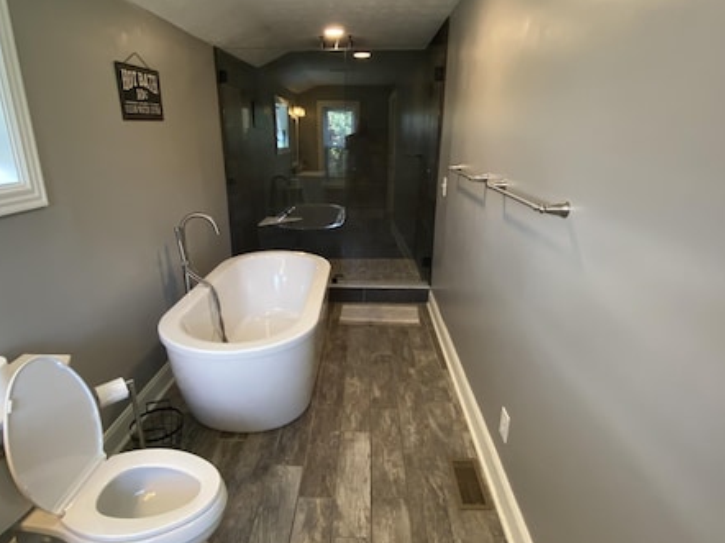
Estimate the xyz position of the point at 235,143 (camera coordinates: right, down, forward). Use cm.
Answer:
(-115, -115, 381)

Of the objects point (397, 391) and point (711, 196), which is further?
point (397, 391)

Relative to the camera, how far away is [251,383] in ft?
6.81

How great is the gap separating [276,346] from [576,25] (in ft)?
5.46

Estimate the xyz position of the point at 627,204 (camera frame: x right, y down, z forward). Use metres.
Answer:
(0.58, -0.15, 0.97)

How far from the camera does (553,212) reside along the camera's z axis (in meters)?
1.26

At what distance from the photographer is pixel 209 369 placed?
2011 millimetres

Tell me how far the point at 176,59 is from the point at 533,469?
9.96 feet

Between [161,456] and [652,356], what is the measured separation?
153cm

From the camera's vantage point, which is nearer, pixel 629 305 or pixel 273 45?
pixel 629 305

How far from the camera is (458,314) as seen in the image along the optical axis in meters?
2.76

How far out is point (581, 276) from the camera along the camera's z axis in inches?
46.0

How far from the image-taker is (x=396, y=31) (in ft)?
11.5

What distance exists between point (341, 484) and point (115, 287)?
4.81 ft

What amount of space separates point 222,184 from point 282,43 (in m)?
1.40

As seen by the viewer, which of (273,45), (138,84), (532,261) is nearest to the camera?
(532,261)

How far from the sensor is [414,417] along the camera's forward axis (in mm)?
2421

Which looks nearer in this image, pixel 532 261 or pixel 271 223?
pixel 532 261

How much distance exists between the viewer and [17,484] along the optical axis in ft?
3.88

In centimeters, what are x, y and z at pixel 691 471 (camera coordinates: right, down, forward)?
(57, 35, 78)

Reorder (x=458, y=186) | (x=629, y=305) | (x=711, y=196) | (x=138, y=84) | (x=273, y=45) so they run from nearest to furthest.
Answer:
(x=711, y=196)
(x=629, y=305)
(x=138, y=84)
(x=458, y=186)
(x=273, y=45)

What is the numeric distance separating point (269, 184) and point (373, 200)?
3.69ft

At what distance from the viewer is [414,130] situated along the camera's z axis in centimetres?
422
